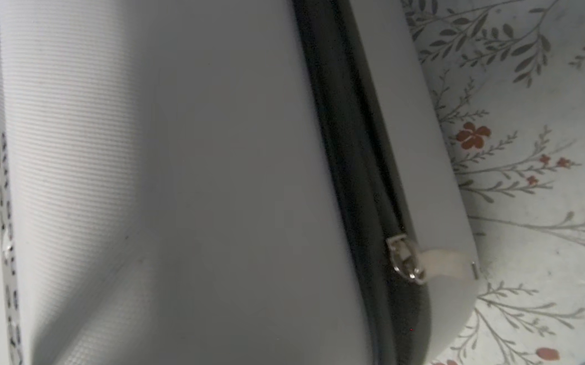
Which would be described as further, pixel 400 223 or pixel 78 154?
pixel 400 223

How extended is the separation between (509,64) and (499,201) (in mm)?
64

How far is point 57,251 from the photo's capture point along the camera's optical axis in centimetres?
8.2

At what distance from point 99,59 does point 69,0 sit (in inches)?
0.67

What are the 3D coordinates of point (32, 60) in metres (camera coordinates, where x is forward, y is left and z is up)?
(0.082, 0.065, 0.029)

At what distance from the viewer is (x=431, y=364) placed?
24.3cm

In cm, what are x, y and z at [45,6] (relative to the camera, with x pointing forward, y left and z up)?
(8.1, 6.0, 4.1)

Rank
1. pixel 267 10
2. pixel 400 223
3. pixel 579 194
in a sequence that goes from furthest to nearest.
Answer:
pixel 579 194, pixel 400 223, pixel 267 10

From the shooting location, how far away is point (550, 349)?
0.207 metres

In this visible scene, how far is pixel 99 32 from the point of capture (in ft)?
0.256

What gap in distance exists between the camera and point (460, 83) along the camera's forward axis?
0.743ft

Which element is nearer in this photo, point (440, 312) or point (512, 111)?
point (440, 312)

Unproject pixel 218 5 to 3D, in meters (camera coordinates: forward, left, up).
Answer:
(0.091, 0.019, 0.041)

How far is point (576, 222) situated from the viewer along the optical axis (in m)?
0.199

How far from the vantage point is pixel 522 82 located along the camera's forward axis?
0.686 ft

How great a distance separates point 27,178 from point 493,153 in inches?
8.41

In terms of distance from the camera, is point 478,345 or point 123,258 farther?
point 478,345

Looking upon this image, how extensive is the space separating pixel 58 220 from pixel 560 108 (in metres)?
0.214

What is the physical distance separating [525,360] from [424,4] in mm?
183

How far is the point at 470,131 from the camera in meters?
0.224

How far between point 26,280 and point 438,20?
0.235 metres

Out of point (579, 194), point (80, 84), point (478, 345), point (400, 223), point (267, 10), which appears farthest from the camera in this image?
point (478, 345)

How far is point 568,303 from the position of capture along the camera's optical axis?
0.662ft
